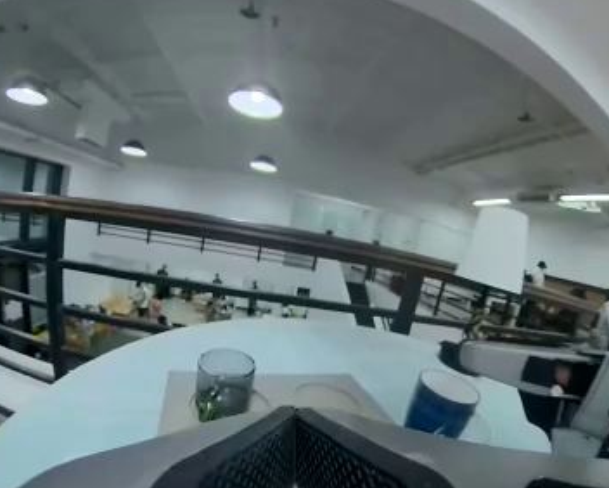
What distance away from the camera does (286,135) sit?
5653 mm

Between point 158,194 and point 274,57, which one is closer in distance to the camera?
point 274,57

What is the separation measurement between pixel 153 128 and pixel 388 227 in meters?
6.221

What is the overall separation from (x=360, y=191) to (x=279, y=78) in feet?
11.225

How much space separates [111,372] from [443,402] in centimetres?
41.0

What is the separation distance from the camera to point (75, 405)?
0.635ft

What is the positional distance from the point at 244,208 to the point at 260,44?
3759 millimetres

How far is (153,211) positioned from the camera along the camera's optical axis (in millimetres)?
767

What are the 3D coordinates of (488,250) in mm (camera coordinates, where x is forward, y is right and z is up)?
(520, 406, -4)

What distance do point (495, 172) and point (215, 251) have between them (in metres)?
6.677

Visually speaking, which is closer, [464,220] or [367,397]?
[367,397]

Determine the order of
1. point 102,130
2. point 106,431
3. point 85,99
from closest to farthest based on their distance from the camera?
point 106,431
point 85,99
point 102,130

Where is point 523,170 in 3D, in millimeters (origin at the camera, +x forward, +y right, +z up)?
(4730, 4645, 1694)

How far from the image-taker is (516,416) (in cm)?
34.4

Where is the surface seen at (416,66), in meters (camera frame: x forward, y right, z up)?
(3.078, 1.467, 2.365)

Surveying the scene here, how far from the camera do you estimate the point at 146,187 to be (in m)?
5.582

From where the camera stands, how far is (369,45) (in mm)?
2857

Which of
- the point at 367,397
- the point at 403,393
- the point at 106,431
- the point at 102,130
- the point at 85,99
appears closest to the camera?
the point at 106,431

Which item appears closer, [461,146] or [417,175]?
[461,146]

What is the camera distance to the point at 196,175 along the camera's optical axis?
19.423 feet

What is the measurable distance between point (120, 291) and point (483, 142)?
878.0 centimetres

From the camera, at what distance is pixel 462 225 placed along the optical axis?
6976 millimetres

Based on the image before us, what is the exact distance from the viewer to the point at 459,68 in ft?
9.410
